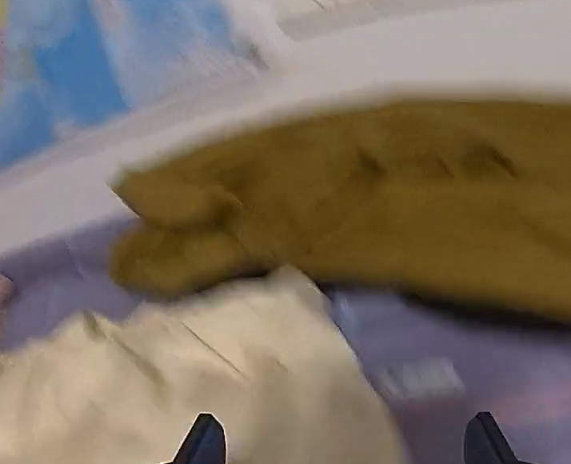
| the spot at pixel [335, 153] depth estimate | 15.6 in |
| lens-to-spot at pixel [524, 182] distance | 12.3 in |
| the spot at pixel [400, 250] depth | 12.3 in |
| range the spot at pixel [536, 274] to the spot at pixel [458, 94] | 9.7 in |
